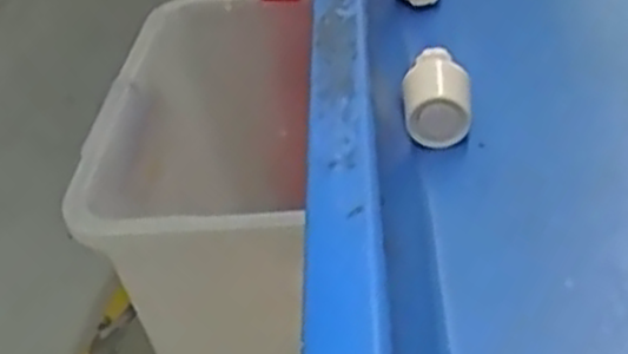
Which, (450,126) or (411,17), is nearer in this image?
(450,126)

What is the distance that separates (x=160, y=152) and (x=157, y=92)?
0.268 feet

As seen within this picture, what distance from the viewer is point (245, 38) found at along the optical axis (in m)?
1.291

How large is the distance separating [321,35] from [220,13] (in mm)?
1020

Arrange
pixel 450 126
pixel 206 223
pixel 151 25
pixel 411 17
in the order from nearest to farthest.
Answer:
pixel 450 126 < pixel 411 17 < pixel 206 223 < pixel 151 25

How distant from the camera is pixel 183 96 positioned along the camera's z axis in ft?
4.281

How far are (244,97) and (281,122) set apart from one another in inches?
2.47

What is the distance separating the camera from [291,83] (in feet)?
4.172

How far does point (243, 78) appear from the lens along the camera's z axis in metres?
1.297

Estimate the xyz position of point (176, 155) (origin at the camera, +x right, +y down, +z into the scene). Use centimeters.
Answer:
(-18.5, -2.9, 129.9)

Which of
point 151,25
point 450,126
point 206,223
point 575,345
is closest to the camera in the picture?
point 575,345

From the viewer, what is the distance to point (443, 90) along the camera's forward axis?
11.14 inches

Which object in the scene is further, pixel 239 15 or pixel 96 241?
pixel 239 15

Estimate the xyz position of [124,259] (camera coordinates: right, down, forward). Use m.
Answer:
(-0.178, 0.077, 0.906)

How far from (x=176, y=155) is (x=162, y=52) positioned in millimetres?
139

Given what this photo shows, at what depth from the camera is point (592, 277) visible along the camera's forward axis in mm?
228

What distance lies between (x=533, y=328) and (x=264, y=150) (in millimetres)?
1075

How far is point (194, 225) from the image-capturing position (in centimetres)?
87.6

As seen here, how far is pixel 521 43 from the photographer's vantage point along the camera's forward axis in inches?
32.09

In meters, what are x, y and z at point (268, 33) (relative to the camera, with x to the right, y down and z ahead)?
(-0.061, -0.192, 1.281)

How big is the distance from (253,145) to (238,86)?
8.3cm

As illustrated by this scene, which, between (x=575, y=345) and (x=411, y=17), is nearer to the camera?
(x=575, y=345)

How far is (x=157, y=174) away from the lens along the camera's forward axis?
4.246 feet
